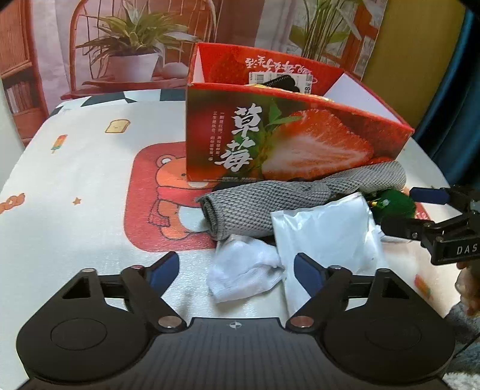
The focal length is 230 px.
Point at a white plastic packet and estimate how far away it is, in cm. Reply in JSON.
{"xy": [326, 236], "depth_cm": 21.1}
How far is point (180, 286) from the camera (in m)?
0.18
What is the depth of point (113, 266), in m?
0.18
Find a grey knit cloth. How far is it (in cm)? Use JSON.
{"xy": [270, 204], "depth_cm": 20.4}
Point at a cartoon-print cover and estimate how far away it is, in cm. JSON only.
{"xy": [89, 186], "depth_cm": 23.6}
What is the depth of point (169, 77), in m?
0.51
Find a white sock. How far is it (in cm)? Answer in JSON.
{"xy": [243, 270], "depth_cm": 18.0}
